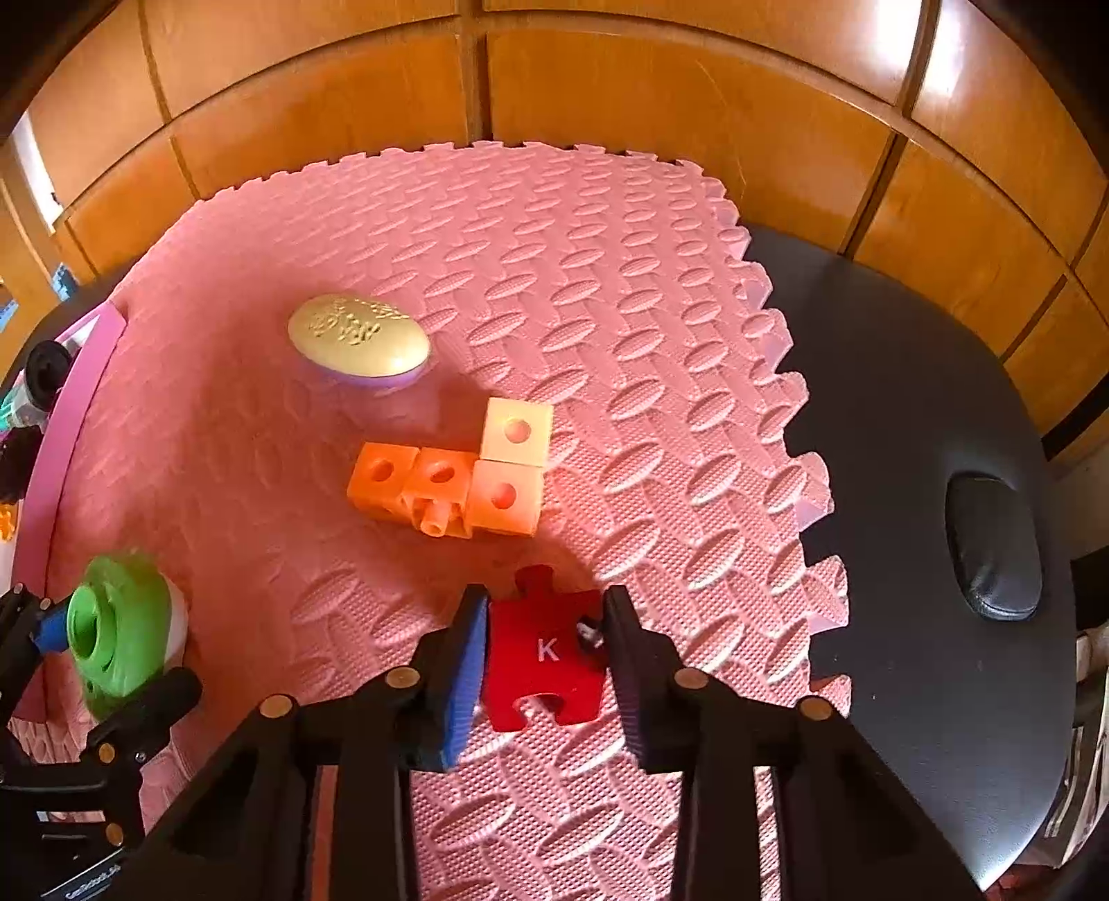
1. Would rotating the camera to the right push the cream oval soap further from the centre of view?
Yes
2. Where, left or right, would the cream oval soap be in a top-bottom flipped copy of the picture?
Left
